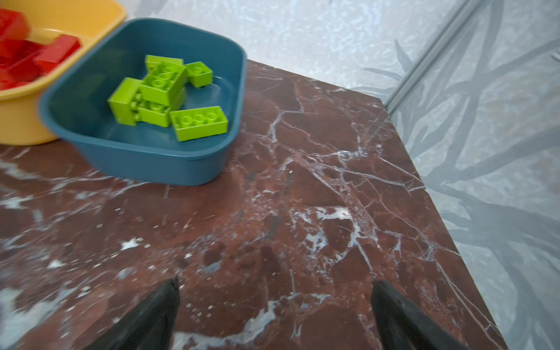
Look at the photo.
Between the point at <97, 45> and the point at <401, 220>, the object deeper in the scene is the point at <401, 220>.
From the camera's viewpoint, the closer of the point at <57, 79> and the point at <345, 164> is the point at <57, 79>.
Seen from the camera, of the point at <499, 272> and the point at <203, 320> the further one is the point at <499, 272>.
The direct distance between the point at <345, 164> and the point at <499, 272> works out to 248 mm.
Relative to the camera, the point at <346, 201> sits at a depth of 276 mm.
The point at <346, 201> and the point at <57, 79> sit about 335 mm from each other.
